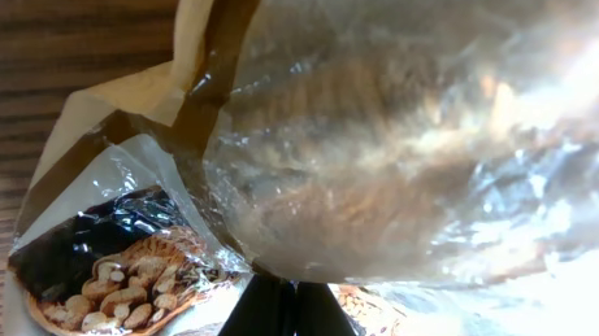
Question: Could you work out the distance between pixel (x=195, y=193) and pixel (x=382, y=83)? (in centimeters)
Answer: 3.9 centimeters

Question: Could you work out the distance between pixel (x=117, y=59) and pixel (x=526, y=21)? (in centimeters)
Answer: 6.1 centimeters

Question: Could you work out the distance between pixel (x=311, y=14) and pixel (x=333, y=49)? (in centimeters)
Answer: 0.6 centimeters

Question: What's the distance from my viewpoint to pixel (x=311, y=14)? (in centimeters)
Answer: 6.2 centimeters

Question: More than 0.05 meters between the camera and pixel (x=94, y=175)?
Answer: Yes

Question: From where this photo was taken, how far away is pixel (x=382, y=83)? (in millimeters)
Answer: 66 millimeters

